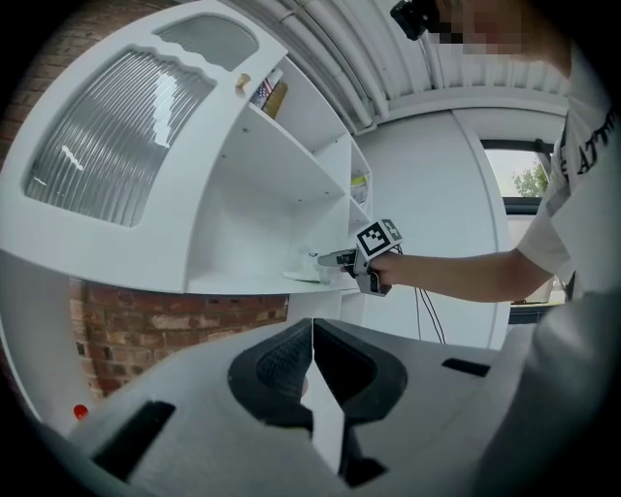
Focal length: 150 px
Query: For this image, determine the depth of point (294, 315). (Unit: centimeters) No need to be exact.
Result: Around 55 centimetres
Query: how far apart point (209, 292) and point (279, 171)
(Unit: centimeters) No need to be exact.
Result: Around 37 centimetres
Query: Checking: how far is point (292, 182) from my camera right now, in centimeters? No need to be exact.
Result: Around 44 centimetres
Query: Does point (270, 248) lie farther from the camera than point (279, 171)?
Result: Yes
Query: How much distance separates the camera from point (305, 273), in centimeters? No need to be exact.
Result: Around 41 centimetres
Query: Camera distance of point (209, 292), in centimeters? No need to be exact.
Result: Around 17 centimetres
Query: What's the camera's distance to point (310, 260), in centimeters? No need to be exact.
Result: Around 42 centimetres
